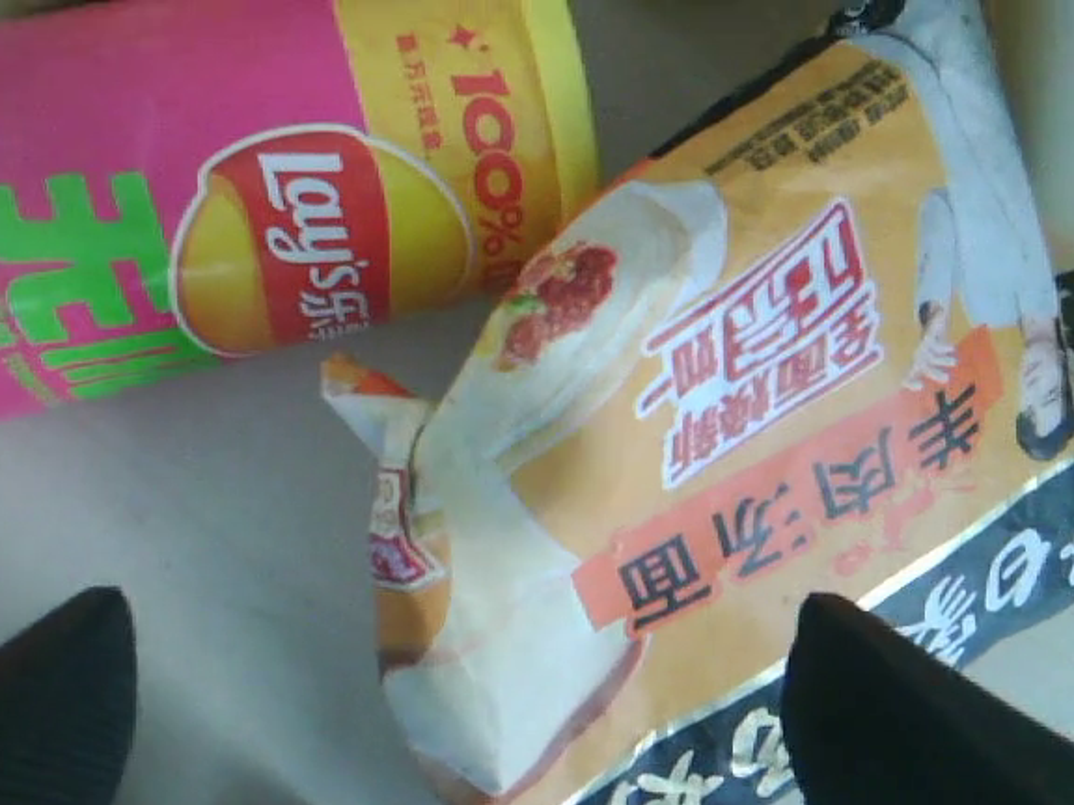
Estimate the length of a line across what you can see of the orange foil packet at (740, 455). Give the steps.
Physical size ≈ 14.0 cm
Edge pixels: (387, 696), (1045, 249)
Apparent size = sqrt((1045 - 387)^2 + (696 - 249)^2) = 795 px
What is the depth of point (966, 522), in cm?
17.2
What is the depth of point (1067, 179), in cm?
17.1
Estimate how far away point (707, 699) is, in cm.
17.0
